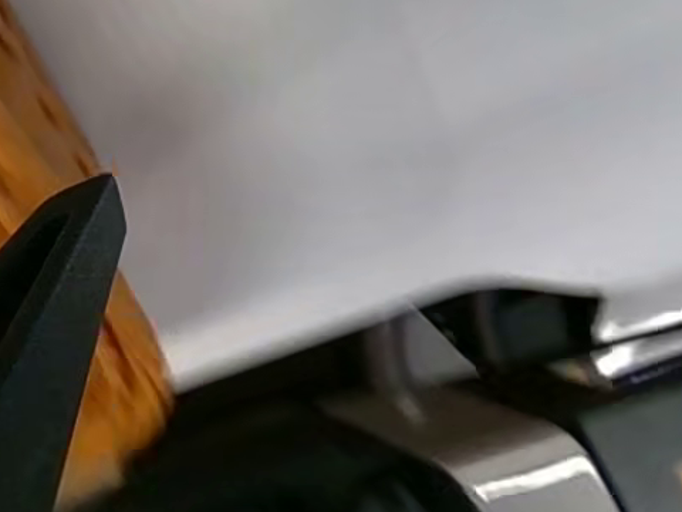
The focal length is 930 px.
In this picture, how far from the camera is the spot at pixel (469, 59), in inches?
approx. 11.4 inches
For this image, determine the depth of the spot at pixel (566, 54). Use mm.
approx. 290 millimetres
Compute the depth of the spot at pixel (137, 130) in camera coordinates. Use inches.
approx. 11.7 inches
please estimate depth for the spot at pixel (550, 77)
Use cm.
approx. 29.3 centimetres
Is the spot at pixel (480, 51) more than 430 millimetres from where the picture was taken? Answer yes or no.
no
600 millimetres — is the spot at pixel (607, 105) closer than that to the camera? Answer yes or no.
yes
